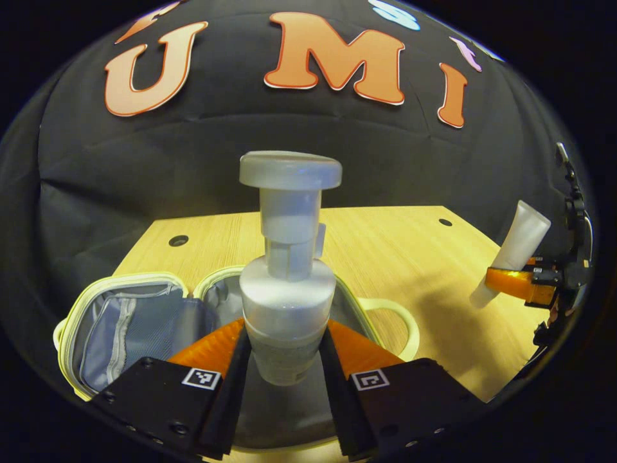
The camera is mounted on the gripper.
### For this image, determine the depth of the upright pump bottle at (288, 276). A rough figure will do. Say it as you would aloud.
ninety-one millimetres

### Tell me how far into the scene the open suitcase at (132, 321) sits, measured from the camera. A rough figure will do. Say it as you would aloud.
one hundred ninety-nine millimetres

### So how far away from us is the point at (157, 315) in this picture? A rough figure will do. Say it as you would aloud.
two hundred twenty-one millimetres

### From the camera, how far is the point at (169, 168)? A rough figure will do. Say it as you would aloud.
four hundred thirty-five millimetres

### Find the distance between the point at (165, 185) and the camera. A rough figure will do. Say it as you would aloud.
four hundred sixty-five millimetres

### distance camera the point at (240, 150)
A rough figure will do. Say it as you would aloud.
four hundred sixty-three millimetres

